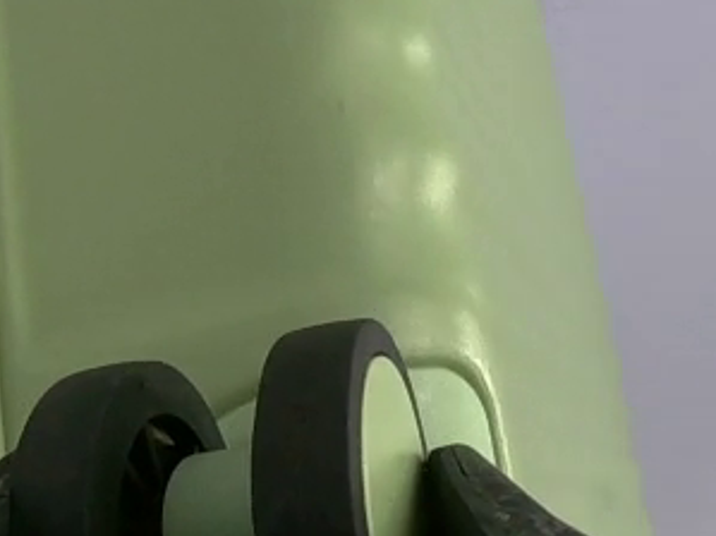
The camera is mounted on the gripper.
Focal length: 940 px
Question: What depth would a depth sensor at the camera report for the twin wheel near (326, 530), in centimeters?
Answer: 11.1 centimeters

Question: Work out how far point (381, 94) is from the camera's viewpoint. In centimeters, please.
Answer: 19.8 centimeters

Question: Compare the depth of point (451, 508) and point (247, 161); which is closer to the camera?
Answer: Point (451, 508)

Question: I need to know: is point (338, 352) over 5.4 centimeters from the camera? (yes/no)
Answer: Yes

